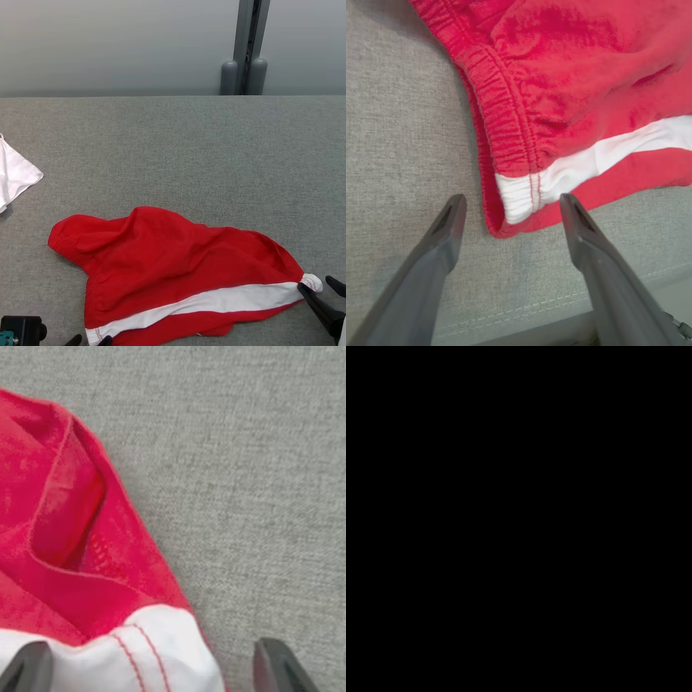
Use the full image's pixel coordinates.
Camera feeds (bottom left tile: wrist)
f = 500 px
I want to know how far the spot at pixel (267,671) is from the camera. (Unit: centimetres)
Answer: Roughly 9.2 cm.
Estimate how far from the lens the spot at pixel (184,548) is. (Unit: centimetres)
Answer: Roughly 13.4 cm.
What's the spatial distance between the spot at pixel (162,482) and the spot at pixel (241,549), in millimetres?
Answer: Roughly 32 mm.
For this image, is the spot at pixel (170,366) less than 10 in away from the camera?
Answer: Yes.
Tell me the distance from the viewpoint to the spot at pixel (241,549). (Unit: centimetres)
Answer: Roughly 13.0 cm.
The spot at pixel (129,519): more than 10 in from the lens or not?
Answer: No.
